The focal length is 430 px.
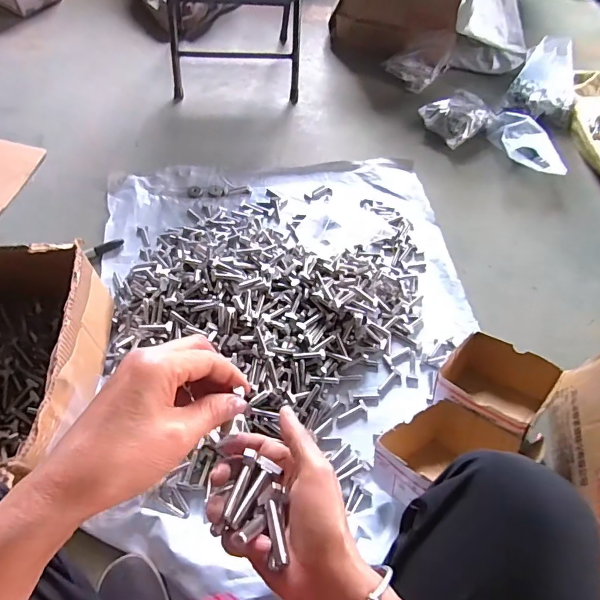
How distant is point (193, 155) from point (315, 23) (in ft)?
2.321

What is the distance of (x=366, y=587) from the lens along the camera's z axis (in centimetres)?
26.4

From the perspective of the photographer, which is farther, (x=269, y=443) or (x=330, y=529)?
(x=269, y=443)

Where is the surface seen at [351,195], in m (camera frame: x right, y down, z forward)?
(0.116, -0.240, 0.994)

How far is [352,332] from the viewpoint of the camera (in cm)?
76.2

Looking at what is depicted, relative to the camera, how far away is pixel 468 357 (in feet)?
2.459

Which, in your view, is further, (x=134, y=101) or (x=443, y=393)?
(x=134, y=101)

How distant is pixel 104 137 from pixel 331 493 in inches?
40.13

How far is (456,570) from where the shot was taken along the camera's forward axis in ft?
0.992

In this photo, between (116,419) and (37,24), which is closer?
(116,419)

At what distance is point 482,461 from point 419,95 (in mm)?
1183

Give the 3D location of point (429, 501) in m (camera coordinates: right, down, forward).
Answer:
(0.099, 0.154, 0.332)

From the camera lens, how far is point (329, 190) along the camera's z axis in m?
1.001

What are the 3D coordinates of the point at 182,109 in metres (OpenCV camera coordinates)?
(-0.303, -0.491, 1.115)

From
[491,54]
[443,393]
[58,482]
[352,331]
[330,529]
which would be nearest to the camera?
[58,482]

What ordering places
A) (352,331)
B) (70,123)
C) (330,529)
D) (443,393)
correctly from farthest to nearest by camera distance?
(70,123), (352,331), (443,393), (330,529)

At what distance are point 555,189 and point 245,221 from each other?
0.783 metres

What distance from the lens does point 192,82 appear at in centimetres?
115.8

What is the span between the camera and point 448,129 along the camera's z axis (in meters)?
1.098

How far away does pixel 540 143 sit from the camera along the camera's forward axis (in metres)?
1.057

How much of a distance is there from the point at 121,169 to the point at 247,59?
54.9 centimetres

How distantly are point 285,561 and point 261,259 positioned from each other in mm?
577

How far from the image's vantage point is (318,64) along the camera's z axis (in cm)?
128.0
